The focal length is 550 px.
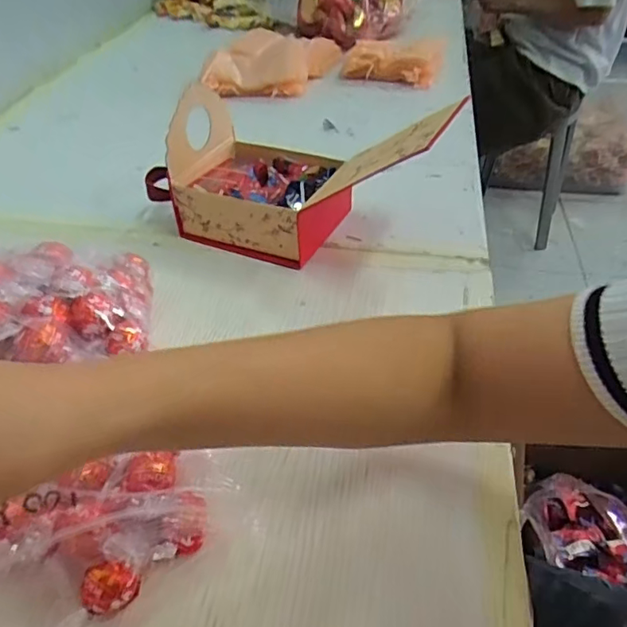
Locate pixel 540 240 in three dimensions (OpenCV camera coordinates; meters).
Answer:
(0.755, -0.242, 1.835)

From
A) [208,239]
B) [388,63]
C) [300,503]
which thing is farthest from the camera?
[388,63]

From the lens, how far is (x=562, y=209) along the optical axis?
6.316ft

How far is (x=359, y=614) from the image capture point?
0.961 feet

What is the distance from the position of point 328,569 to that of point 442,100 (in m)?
0.821

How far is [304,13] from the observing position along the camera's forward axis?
3.375 feet

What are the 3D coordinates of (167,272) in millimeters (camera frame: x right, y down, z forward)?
(-135, -38, 509)

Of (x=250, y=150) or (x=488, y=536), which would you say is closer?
(x=488, y=536)

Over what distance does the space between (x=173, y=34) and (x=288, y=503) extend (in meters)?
1.047

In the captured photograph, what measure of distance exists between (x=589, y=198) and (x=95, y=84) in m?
1.723

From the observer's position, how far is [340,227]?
0.560 meters

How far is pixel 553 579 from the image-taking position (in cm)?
45.9

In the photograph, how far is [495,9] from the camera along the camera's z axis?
1.479m

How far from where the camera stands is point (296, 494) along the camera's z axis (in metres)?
0.336

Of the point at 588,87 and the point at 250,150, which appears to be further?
the point at 588,87

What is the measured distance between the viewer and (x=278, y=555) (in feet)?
1.012

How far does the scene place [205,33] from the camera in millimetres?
1131

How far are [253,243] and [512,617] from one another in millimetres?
367

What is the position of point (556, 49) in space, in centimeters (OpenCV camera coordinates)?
(61.8, -67.1, 140.4)

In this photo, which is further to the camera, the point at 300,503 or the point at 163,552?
the point at 300,503

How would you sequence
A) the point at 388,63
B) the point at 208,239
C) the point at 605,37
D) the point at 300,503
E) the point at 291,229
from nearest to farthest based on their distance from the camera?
the point at 300,503
the point at 291,229
the point at 208,239
the point at 388,63
the point at 605,37

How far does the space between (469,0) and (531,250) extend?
2.488ft

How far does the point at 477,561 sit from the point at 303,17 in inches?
39.91
